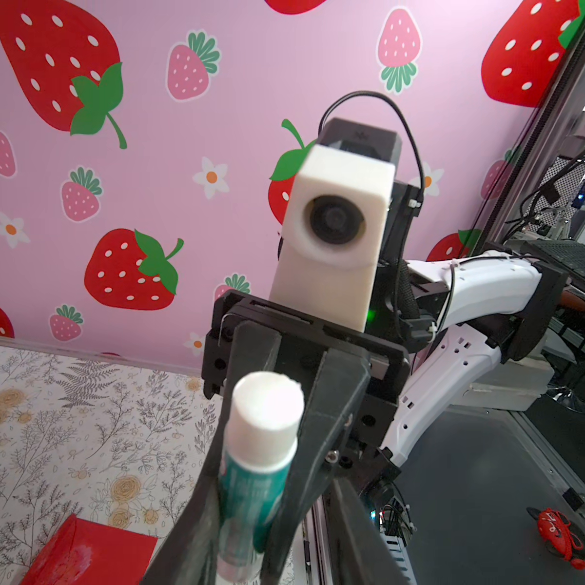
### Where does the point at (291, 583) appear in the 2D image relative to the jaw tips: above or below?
Below

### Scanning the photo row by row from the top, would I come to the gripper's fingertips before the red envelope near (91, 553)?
Yes

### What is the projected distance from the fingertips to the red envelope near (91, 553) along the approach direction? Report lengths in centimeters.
About 15.8 cm

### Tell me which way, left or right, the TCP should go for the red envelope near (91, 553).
Left

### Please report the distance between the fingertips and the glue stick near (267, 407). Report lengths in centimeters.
About 3.3 cm

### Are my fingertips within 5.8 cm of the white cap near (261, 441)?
Yes

